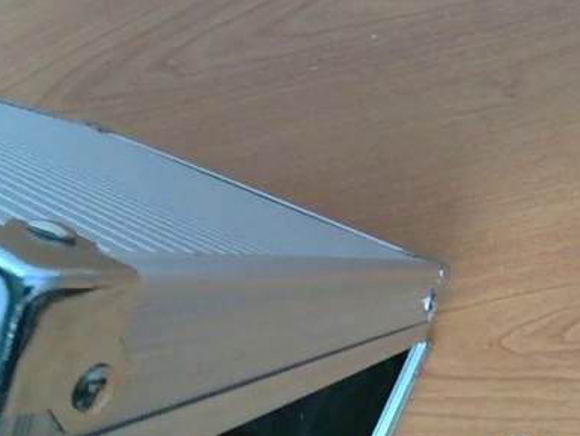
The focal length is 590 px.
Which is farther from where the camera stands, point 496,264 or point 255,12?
point 255,12

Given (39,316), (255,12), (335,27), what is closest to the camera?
(39,316)

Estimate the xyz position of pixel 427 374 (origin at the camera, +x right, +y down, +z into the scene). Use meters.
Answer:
(0.064, 0.073, 0.270)

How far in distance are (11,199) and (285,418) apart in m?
0.208

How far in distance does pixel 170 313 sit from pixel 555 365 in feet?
0.712

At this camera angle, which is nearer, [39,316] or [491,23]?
[39,316]

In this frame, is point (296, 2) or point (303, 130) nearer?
point (303, 130)

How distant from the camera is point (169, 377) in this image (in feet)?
0.303

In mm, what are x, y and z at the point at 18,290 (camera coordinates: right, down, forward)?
(-29, 8, 63)

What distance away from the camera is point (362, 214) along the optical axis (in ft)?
0.994

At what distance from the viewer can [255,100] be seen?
343 mm

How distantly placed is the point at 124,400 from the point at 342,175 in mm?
239

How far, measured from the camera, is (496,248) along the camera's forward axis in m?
0.274

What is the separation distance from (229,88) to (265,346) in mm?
254

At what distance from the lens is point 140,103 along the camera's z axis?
0.374 meters

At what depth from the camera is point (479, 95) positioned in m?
0.295

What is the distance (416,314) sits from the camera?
0.221m

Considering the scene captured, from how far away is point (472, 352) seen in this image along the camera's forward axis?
0.870 feet

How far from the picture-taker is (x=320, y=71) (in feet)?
1.090

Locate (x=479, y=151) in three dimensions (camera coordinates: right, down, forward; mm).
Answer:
(92, -32, 288)

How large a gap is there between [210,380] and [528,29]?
0.857ft

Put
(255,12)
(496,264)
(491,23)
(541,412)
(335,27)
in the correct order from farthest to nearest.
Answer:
(255,12) > (335,27) > (491,23) > (496,264) > (541,412)

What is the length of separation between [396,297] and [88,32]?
0.310 metres
